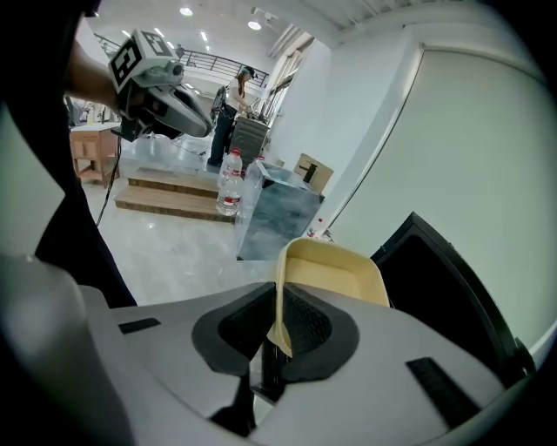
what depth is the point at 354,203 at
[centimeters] 103.5cm
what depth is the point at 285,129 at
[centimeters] 189.4cm
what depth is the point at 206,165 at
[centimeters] 192.8cm
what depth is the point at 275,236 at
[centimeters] 113.4cm
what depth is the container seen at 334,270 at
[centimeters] 16.1cm
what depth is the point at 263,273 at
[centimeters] 120.8cm
